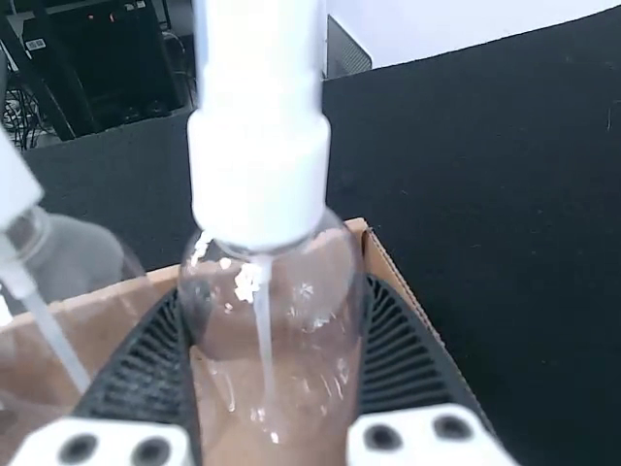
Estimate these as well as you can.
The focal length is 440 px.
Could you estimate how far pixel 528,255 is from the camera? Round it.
8 in.

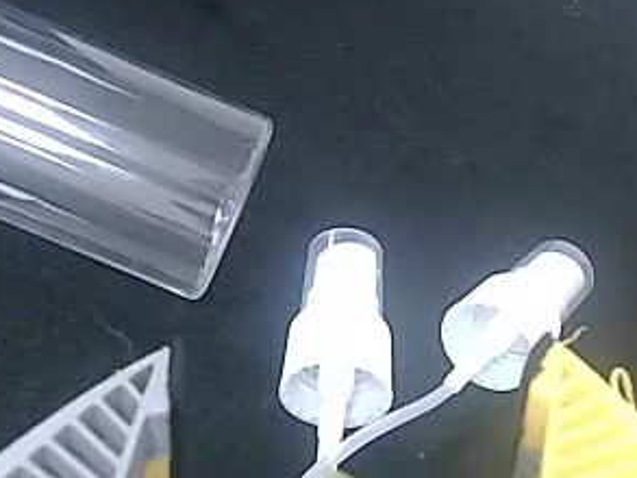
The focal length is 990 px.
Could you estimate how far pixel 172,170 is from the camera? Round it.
8 in.

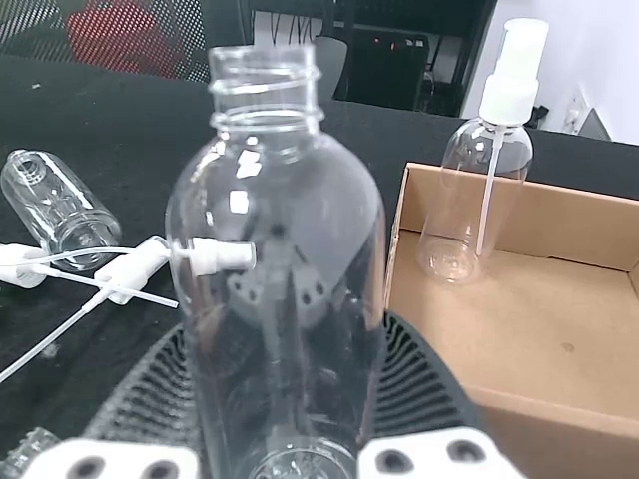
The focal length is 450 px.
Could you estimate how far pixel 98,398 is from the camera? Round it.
8 in.

